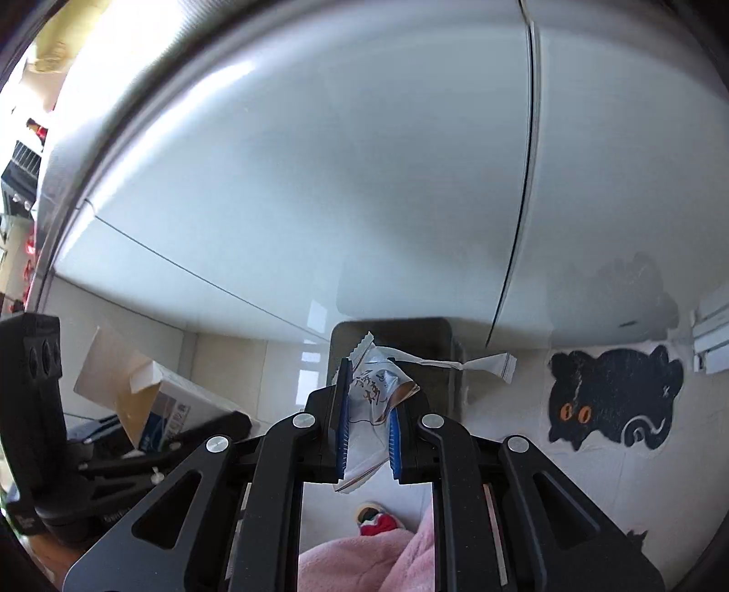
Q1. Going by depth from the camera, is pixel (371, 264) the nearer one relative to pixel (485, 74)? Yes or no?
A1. no

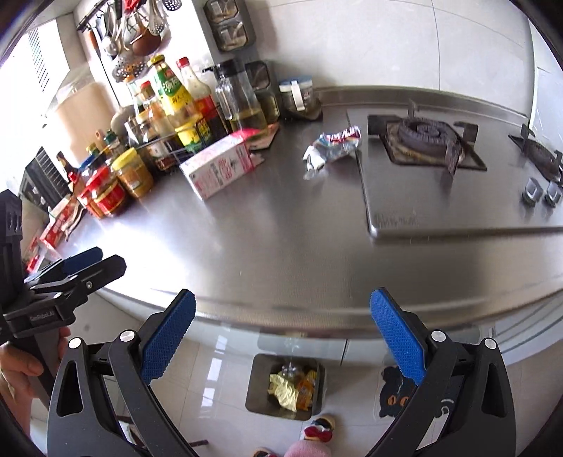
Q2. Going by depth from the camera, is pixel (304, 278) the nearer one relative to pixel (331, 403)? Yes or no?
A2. yes

